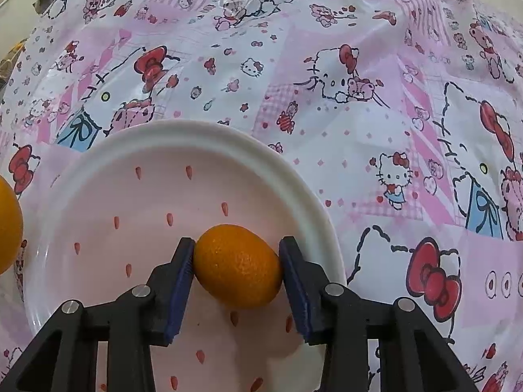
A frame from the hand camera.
Measured across, the large orange near (237, 266) comes to 4.1 cm.
The plate sits 15.8 cm from the camera.
In this image, the depth of the large orange near (237, 266) is roughly 9.5 cm.
